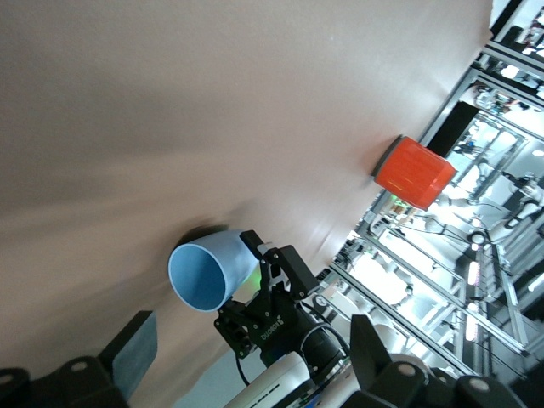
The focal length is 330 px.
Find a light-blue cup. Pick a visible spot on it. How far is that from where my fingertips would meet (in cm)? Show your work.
Where the fingertips would meet: pixel (253, 332), depth ≈ 16.4 cm
Light-blue cup: pixel (195, 274), depth ≈ 40.9 cm
Forward = object depth - fingertip depth = 40.9 - 16.4 = 24.5 cm
Right of the fingertips ≈ -8.7 cm
Down from the fingertips ≈ 2.0 cm
Distance = sqrt(forward^2 + right^2 + down^2) = sqrt(24.5^2 + (-8.7)^2 + 2.0^2) = 26.1 cm
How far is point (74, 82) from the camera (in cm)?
17.4
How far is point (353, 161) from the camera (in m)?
0.780
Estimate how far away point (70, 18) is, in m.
0.156
